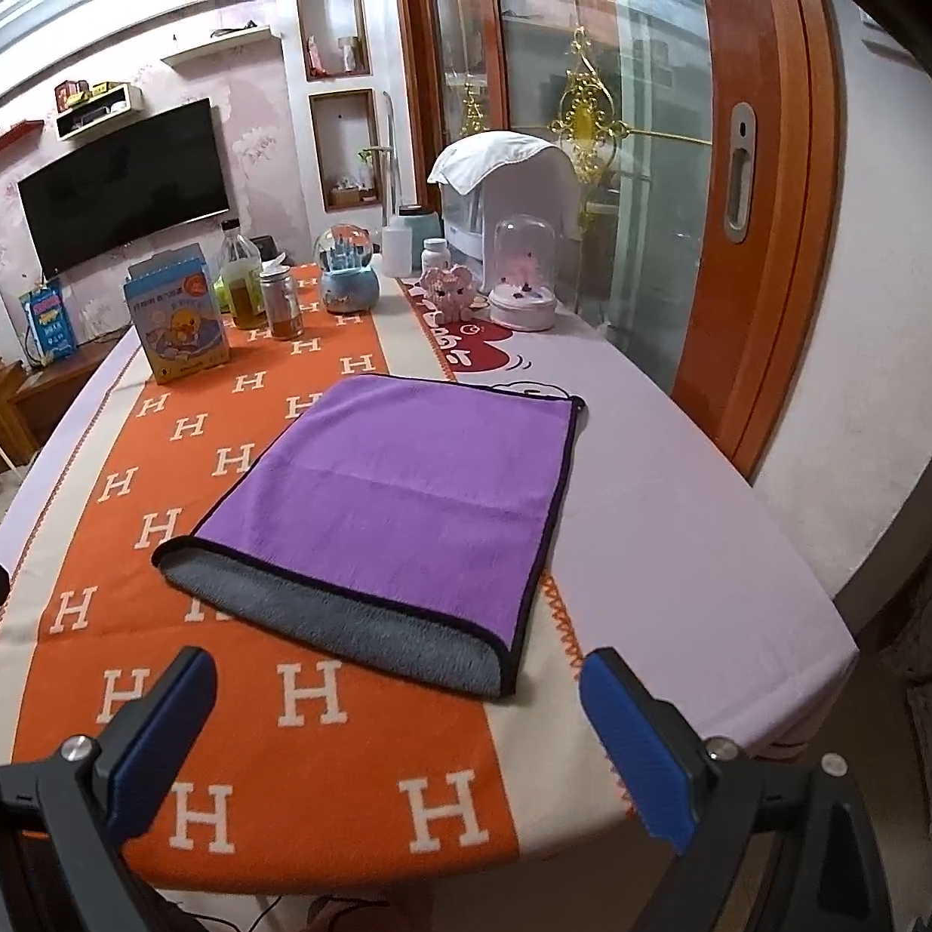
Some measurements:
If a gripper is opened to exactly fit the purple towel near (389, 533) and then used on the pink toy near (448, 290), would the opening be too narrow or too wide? too wide
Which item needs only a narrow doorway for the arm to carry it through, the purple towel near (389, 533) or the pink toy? the pink toy
